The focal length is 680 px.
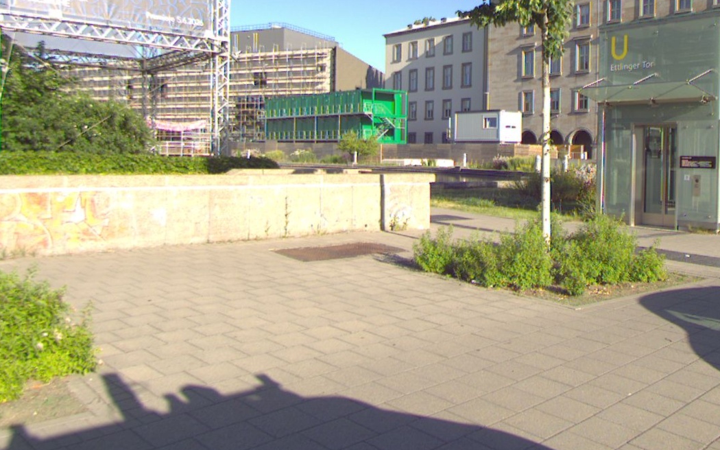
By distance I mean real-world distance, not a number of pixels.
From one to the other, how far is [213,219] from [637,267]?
5675mm

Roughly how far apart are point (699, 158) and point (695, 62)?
72.3 inches

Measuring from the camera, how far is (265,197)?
10.2m

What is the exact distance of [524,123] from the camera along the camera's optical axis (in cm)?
7265

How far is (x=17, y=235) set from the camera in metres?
8.36

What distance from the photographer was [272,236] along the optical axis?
10.4 m

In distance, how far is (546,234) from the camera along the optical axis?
8176mm

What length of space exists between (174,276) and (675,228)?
33.4 ft

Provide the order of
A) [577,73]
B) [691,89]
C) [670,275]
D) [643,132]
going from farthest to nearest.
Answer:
[577,73]
[643,132]
[691,89]
[670,275]

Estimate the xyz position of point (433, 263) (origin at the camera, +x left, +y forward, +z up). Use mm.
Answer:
(-872, 7957, -425)

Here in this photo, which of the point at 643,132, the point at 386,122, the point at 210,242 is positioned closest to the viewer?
the point at 210,242

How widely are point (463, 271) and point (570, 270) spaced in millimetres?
1199

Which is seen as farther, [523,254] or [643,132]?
[643,132]

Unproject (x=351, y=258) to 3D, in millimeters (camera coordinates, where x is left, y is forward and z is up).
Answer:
(93, 8692, -392)

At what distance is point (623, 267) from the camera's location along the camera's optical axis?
24.6 ft

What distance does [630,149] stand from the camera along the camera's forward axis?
1418 cm

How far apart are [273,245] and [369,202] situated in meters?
2.35

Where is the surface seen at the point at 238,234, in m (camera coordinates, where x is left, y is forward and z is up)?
(1.71, 10.02, -0.11)

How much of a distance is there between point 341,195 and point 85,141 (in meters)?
7.24

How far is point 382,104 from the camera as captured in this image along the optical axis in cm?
7765

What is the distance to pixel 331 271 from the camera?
302 inches

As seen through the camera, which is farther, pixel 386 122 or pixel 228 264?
pixel 386 122

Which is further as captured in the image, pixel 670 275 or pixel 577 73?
pixel 577 73
